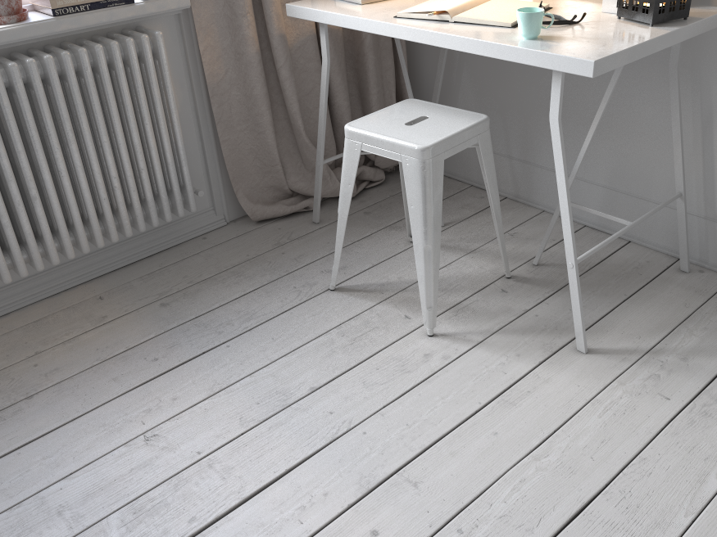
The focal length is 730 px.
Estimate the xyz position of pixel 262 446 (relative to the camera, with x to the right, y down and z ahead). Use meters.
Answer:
(-0.22, 0.41, 1.70)

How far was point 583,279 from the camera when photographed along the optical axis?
2.23m

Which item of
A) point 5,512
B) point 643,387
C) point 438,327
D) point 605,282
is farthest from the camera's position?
point 605,282

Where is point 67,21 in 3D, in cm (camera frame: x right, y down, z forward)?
(-80, -68, 203)

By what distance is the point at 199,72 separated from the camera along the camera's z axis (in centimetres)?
243

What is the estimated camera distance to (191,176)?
8.45 feet

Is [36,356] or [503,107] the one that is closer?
[36,356]

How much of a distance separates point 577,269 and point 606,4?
0.71m

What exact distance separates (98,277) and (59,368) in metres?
0.49

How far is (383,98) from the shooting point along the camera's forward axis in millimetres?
2760

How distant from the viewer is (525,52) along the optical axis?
5.40 feet

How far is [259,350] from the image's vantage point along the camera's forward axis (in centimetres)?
202

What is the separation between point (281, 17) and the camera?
2.38m

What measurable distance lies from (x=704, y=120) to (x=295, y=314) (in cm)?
132

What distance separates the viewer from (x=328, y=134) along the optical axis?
106 inches

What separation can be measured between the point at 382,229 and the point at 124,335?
0.96 meters

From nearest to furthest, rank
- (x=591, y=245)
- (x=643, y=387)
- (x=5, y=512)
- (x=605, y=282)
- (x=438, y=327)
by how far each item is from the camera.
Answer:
(x=5, y=512), (x=643, y=387), (x=438, y=327), (x=605, y=282), (x=591, y=245)

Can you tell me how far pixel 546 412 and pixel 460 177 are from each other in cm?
139

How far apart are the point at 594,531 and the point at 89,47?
5.95 feet

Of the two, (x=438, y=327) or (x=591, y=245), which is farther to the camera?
(x=591, y=245)

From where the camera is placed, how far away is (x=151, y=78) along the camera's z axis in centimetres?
221

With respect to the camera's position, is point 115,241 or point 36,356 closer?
point 36,356

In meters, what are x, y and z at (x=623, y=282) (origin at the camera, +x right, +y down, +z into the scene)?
(0.81, 0.04, 2.20)
